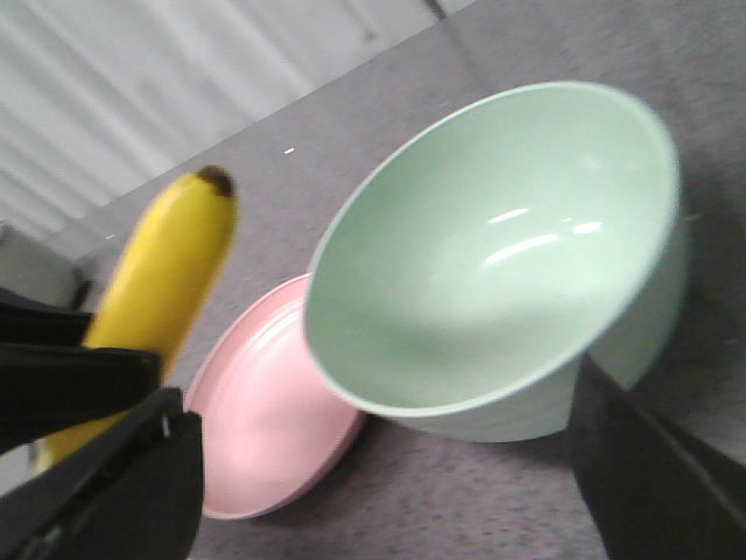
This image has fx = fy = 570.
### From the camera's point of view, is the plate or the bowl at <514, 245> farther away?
The plate.

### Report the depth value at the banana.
9.2 inches.

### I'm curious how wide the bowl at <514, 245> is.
7.6 inches.

